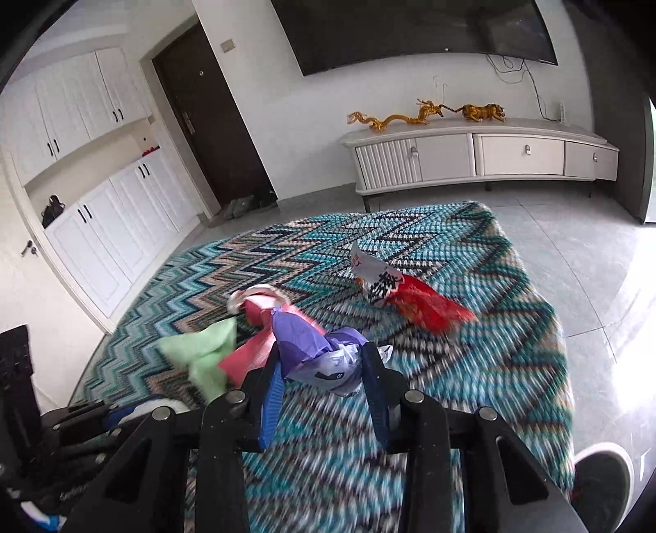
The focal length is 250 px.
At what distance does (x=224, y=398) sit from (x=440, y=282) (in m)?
0.18

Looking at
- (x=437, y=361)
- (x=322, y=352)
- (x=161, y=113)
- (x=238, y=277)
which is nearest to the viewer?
(x=322, y=352)

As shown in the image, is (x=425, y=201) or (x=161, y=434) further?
(x=425, y=201)

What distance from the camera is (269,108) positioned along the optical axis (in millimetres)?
1213

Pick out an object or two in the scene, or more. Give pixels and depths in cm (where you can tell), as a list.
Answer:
- crumpled purple plastic wrapper [315,352]: 9.9 cm
- grey floor tiles [574,254]

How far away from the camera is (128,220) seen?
1.53 meters

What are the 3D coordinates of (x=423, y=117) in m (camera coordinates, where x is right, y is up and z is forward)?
(0.514, 0.867, 1.013)

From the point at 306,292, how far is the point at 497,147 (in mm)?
1275

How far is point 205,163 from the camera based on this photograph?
2133mm

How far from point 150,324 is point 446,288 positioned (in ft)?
1.22

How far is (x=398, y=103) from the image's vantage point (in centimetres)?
105.5

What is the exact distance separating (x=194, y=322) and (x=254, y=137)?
1517 millimetres

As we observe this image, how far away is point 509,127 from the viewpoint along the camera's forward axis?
30.89 inches

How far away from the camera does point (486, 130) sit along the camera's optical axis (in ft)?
2.76

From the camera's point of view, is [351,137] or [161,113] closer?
[351,137]

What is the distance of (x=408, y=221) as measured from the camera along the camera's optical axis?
0.27 meters

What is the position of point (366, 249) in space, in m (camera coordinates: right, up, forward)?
(0.044, 0.037, 0.258)

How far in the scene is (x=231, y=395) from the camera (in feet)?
0.25
